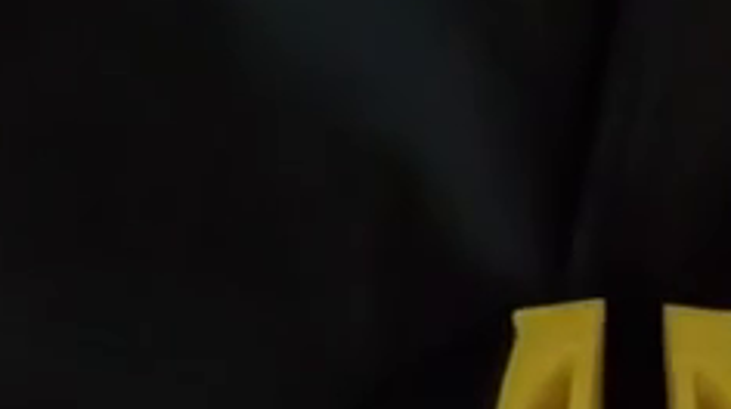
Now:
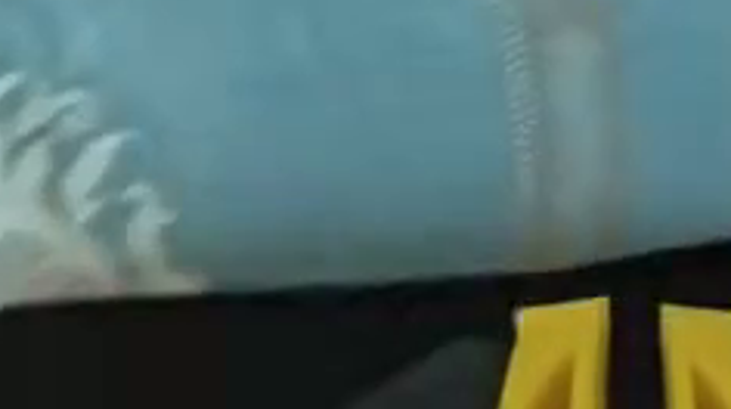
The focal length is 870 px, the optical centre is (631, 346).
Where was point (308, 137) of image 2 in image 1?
out of view
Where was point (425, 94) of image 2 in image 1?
out of view
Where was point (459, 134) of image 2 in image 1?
out of view
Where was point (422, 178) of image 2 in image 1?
out of view
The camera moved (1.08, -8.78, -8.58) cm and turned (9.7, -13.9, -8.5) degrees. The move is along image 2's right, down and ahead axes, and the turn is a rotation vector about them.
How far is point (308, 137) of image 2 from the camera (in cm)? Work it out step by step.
Same point in image 1: out of view, so can't triangulate
Estimated depth: about 40.9 cm
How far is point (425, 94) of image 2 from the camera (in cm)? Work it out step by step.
Same point in image 1: out of view, so can't triangulate
Estimated depth: about 42.8 cm
